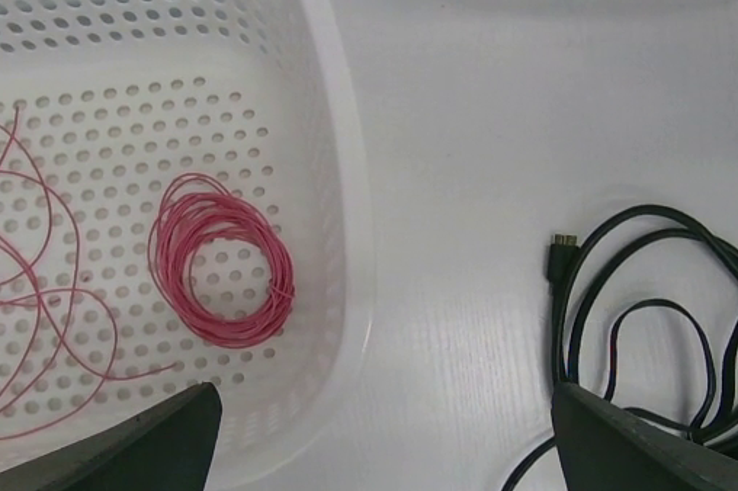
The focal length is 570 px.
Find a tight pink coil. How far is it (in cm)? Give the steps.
Position in the image: (193, 220)
Endpoints: (164, 194), (273, 333)
Span in the image = √((273 - 164)² + (333 - 194)²) = 177 px
True span ≈ 9.4 cm
Distance from the camera = focal length · true span / span in the image = 570 · 9.4 / 177 = 30.3 cm
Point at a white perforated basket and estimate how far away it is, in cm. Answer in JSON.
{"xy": [146, 79], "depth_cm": 30.3}
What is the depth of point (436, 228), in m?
0.308
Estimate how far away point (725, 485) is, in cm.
8.1
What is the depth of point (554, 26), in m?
0.315
